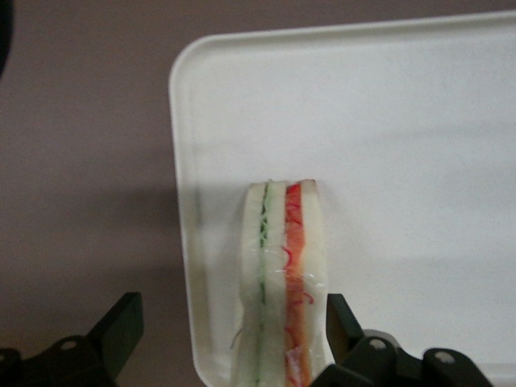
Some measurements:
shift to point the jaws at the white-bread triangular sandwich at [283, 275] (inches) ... right 0.9, up 0.5
